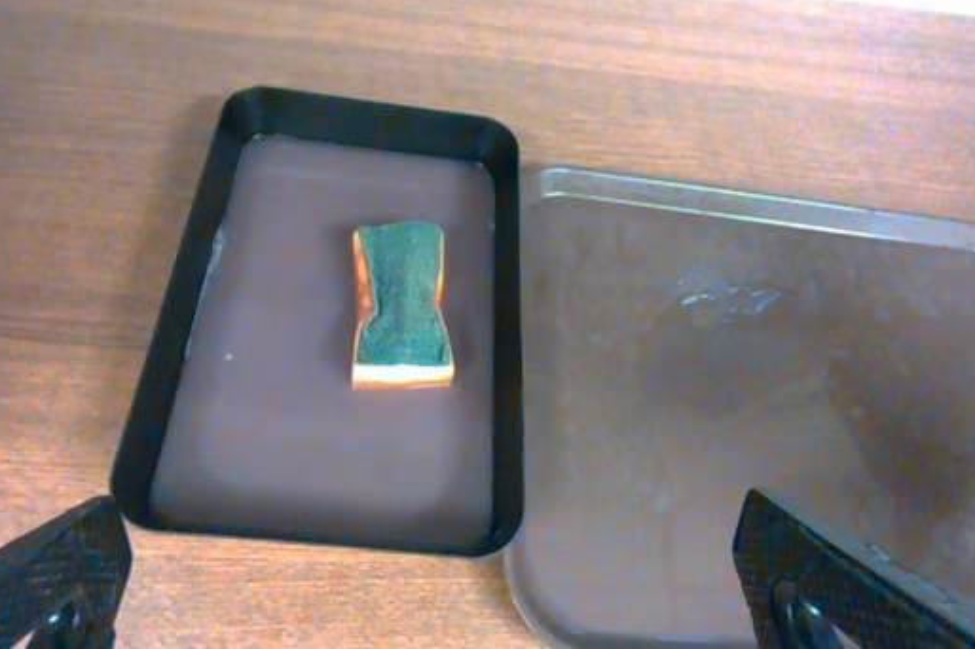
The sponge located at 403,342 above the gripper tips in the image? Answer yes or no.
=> Yes.
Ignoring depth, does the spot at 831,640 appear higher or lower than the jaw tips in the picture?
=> In the picture, the spot at 831,640 appears lower than the jaw tips.
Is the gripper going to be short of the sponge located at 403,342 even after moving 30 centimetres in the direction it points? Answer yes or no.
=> No
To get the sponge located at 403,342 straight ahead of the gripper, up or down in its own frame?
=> The gripper should go down.
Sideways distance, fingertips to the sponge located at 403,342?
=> About 0.017 metres to the left.
